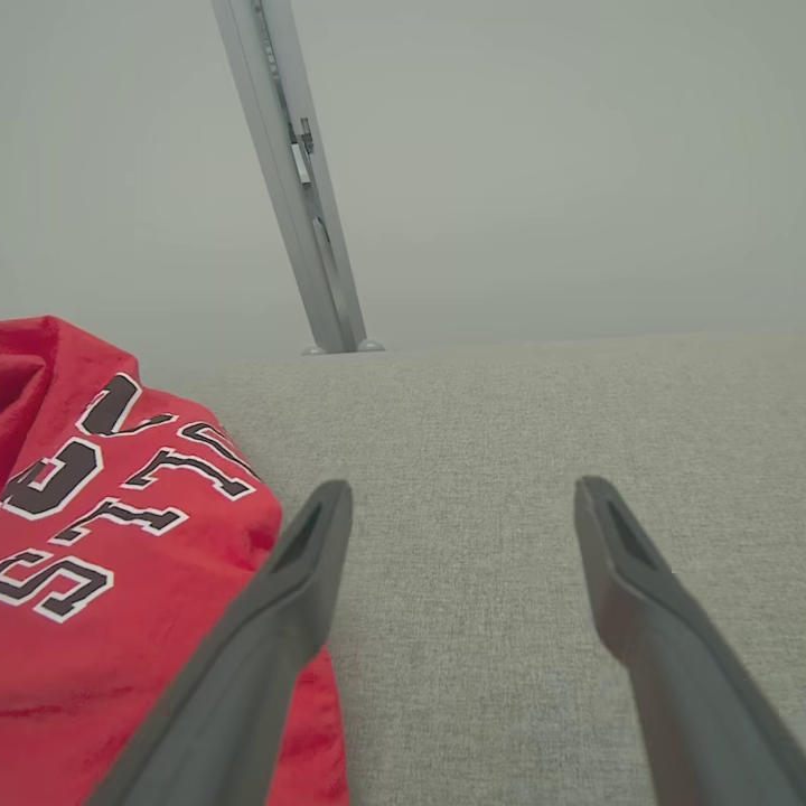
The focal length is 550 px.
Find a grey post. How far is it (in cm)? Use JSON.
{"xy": [296, 179], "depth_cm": 61.8}
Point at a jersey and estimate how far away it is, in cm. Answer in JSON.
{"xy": [21, 559], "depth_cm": 20.1}
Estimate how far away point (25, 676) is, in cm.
16.0
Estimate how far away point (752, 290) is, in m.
0.633
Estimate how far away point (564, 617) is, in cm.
20.7
